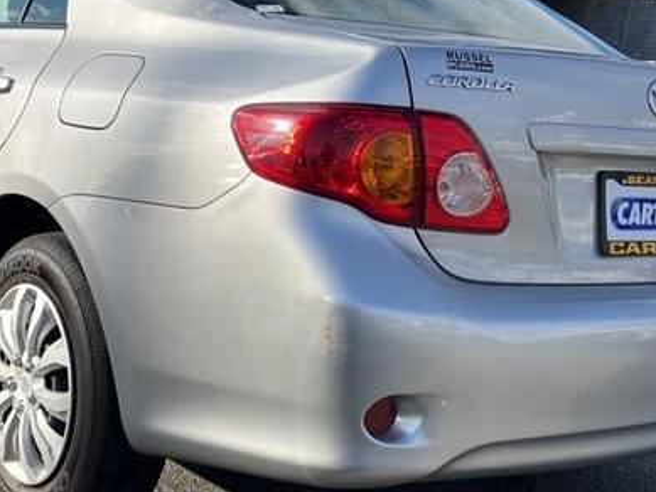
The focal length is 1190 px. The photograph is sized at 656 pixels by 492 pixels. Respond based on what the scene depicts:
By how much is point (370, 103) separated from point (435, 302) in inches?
15.9

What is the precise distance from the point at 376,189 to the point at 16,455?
123cm

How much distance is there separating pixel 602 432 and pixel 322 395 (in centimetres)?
65

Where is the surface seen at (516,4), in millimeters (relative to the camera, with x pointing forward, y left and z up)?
(3655, -578, 739)

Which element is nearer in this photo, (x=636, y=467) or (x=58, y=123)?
(x=58, y=123)

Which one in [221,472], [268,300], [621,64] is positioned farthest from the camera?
[221,472]

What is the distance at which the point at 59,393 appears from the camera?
2.77m

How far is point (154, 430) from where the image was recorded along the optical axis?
2.52 meters

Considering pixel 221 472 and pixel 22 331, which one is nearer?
pixel 22 331

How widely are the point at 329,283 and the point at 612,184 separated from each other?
2.43 ft

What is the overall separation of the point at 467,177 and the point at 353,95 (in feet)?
0.93

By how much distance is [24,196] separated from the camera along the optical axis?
2845 millimetres

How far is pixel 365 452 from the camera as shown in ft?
7.47

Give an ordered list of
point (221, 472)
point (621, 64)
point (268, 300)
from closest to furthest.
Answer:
point (268, 300), point (621, 64), point (221, 472)

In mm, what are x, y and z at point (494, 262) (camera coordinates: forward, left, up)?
(2403, -337, -32)

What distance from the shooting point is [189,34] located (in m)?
2.66

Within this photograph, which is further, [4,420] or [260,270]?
[4,420]

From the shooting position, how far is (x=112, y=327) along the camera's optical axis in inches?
101

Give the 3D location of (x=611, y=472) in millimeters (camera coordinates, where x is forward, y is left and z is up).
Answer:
(3690, -882, -706)

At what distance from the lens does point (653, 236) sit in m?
2.67

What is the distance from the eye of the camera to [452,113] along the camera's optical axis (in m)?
2.36

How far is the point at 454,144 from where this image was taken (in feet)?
7.72

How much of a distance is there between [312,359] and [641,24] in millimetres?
31039
